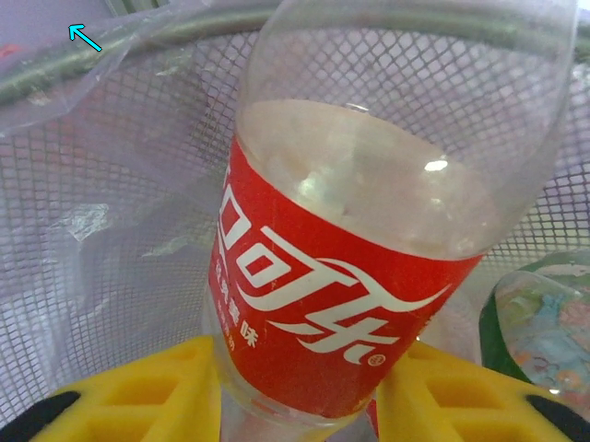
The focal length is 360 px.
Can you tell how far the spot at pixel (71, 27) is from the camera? 257 mm
